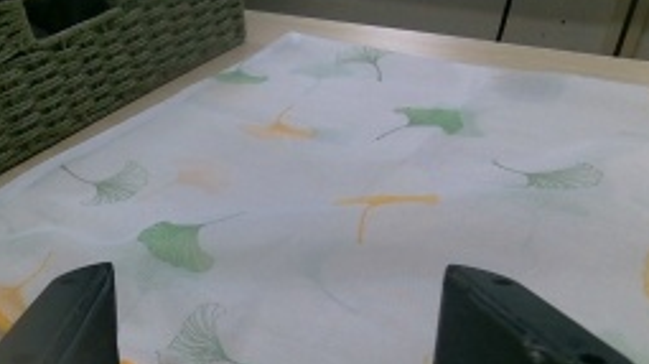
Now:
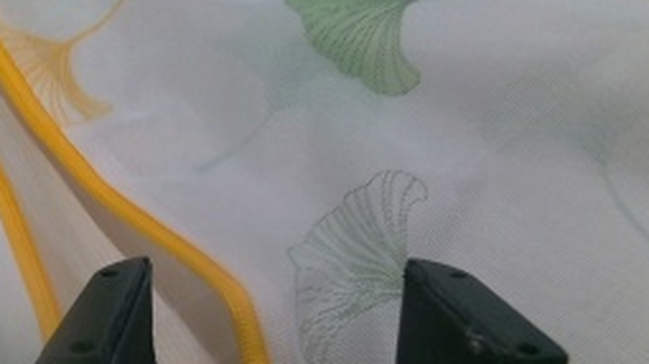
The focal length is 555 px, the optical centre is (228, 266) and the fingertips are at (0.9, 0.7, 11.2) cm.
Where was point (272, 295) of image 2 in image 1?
out of view
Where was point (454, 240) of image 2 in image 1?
[243, 329]
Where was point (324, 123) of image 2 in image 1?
[167, 291]
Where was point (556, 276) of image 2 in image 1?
[300, 333]
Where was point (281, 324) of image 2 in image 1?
out of view
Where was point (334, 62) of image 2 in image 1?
[168, 262]
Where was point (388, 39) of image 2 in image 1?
[193, 245]
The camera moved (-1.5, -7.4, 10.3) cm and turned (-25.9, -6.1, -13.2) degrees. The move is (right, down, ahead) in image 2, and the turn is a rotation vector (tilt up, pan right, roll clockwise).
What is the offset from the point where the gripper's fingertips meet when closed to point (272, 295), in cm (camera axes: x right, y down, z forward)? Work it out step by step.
Match in image 1: out of view, so can't triangulate
Depth by eye ~ 13.1 cm
Right of the camera = (x - centre x) * depth / focal length = (272 - 228) * 13.1 / 555 = 1.0 cm
Down from the camera = (y - centre y) * depth / focal length = (295 - 266) * 13.1 / 555 = 0.7 cm
From the fingertips = (right, down, depth) - fingertips = (1.0, 0.7, 13.1) - (0.9, 0.7, 11.2) = (0.1, 0.0, 1.9) cm
Would the fingertips close on that exact spot? no
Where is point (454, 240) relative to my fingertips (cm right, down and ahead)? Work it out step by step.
Match in image 1: (243, 329)
Lens distortion: small
Without the rotation = (243, 329) rotated by (25.9, 6.1, 13.2) degrees = (320, 81)
Shift in y = 81 - 240 = -159 px
Pixels from centre = 81 - 266 = -185 px
Depth = (focal length * move down - pixels from centre * move ahead) / shift = (555 * (-7.4) - (-185) * 10.3) / (-159) = (-4107 - (-1905.5)) / (-159) = -2201.5 / (-159) = 13.8 cm
Right of the camera = (x - centre x) * depth / focal length = (454 - 228) * 13.8 / 555 = 5.6 cm
Down from the camera = (y - centre y) * depth / focal length = (240 - 266) * 13.8 / 555 = -0.6 cm
From the fingertips = (right, down, depth) - fingertips = (5.6, -0.6, 13.8) - (0.9, 0.7, 11.2) = (4.7, -1.3, 2.6) cm
Would the fingertips close on that exact spot? no
